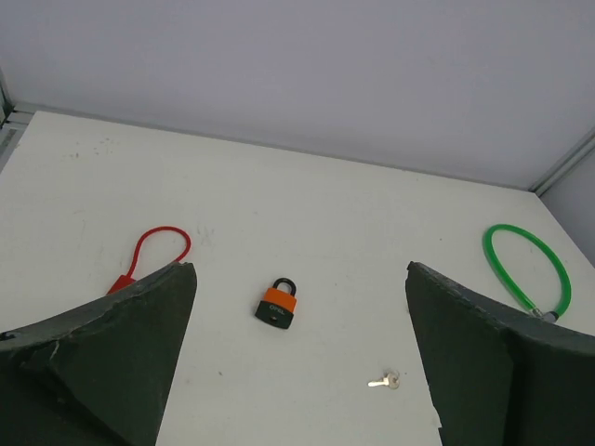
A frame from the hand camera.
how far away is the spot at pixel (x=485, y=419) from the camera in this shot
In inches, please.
3.3 in.
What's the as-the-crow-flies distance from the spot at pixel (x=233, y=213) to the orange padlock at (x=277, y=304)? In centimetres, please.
17.5 cm.
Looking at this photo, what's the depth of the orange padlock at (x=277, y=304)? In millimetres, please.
454 mm.
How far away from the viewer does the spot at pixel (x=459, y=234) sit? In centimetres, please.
70.6 cm.
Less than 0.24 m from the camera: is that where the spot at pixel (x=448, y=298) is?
Yes.
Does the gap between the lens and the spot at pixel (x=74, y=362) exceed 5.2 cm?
Yes.
